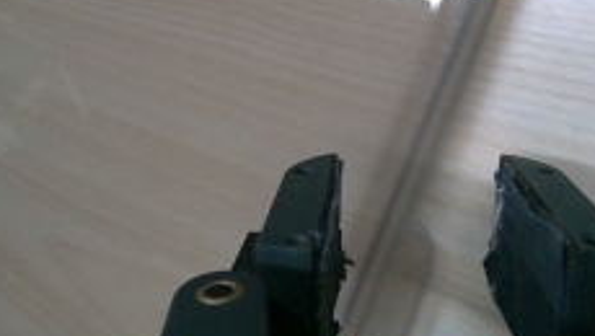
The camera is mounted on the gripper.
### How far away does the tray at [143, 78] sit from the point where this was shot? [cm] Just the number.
17.2

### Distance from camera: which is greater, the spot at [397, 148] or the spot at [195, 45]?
spot at [195, 45]

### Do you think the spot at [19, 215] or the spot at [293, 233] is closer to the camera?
spot at [293, 233]

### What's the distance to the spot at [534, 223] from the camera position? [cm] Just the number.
7.2

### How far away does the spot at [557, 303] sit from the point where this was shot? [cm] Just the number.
6.6

